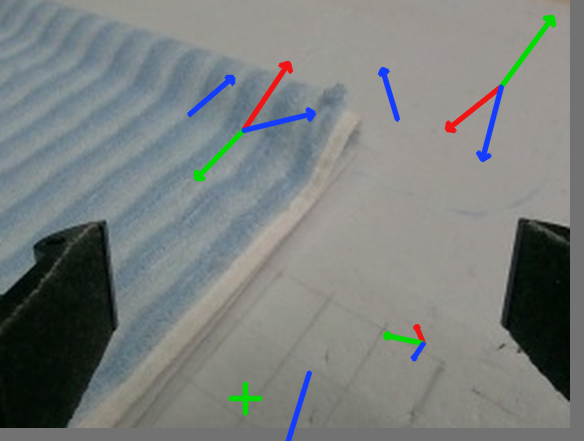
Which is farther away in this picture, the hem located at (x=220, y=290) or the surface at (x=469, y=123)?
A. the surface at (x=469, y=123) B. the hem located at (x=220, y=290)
A
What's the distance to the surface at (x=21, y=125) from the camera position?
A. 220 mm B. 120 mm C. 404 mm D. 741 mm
A
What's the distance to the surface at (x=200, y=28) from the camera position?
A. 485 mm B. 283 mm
B
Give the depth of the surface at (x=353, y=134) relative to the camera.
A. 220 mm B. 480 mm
A
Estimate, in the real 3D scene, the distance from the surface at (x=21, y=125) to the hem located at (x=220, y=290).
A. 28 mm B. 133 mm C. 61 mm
B
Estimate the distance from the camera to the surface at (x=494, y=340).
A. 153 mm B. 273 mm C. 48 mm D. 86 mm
A
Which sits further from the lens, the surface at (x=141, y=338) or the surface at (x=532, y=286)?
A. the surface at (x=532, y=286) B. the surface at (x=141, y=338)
B
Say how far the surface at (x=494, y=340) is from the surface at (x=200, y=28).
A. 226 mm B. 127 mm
A
